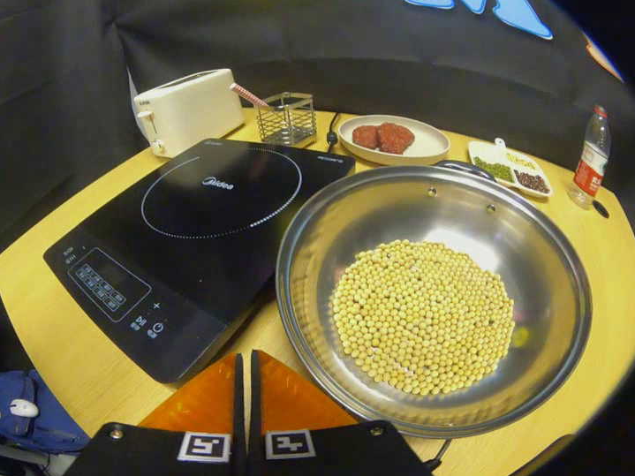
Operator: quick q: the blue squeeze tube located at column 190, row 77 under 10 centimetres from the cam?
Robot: This photo doesn't show any blue squeeze tube.
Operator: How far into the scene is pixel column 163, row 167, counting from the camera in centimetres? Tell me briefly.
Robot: Close to 36 centimetres.
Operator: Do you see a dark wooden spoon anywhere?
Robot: no
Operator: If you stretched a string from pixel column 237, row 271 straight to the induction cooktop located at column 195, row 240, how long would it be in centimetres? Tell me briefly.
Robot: Just about 6 centimetres.
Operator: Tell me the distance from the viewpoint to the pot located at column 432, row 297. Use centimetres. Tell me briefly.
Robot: It's roughly 24 centimetres from the lens.
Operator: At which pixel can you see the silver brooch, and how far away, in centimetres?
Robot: I can't spot any silver brooch.
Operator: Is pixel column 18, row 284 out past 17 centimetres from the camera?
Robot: yes
